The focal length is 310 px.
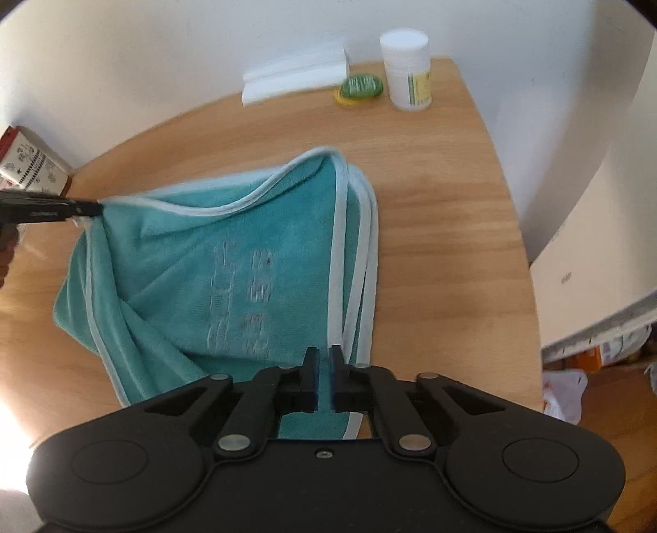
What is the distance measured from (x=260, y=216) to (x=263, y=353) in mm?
102

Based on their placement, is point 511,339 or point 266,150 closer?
point 511,339

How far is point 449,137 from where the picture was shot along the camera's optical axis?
221 millimetres

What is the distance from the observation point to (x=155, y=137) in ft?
1.104

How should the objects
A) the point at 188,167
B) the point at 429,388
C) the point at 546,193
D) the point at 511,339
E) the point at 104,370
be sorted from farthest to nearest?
the point at 546,193
the point at 188,167
the point at 104,370
the point at 511,339
the point at 429,388

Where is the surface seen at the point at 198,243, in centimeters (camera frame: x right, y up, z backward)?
(-10.1, 3.2, -21.8)

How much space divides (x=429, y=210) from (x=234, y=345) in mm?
157

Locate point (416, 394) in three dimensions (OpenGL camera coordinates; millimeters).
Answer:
(25, -32, -84)

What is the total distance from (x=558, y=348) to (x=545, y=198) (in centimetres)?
32.1

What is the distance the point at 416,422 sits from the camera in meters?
0.064

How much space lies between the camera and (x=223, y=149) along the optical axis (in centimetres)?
28.1

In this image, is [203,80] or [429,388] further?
[203,80]

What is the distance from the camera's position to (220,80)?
0.302 metres

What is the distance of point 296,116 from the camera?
271mm

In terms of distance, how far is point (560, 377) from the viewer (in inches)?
19.79

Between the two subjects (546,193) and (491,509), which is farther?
(546,193)

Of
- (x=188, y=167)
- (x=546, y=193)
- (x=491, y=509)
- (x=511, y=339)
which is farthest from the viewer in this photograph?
(x=546, y=193)

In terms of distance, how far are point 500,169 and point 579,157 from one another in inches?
13.14

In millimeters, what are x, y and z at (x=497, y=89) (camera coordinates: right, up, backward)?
(208, 247, -284)

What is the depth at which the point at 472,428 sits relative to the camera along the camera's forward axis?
59mm

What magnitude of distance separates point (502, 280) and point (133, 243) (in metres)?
0.297

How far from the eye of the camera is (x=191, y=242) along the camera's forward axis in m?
0.220

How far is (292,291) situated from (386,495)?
146 mm
